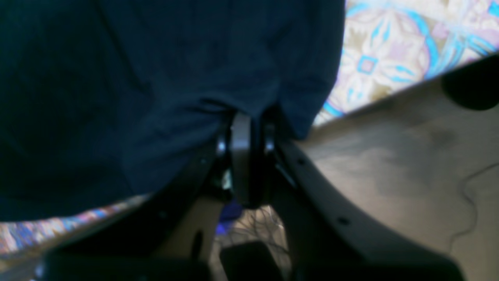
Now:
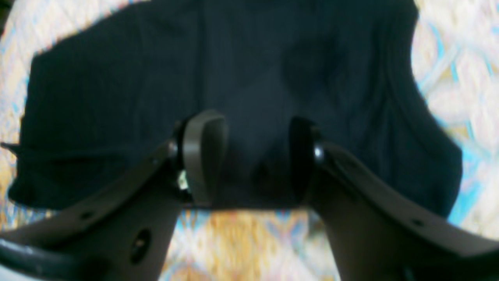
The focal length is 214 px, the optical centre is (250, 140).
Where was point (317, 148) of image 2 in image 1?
on the gripper
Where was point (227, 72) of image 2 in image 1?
out of view
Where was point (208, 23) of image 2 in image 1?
out of view
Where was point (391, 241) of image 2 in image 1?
on the gripper
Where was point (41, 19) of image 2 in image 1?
out of view
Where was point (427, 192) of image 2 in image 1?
out of view
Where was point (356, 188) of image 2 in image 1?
on the gripper
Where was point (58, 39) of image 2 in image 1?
out of view
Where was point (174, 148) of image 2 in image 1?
on the gripper
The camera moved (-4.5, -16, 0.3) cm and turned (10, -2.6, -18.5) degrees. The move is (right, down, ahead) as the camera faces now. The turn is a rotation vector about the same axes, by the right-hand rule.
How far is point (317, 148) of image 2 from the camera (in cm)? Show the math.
Same point in image 1: it moves with the camera, so can't triangulate
Depth by eye ≈ 8.6 cm
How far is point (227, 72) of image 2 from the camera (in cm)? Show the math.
Same point in image 1: out of view, so can't triangulate
Depth by eye ≈ 27.7 cm
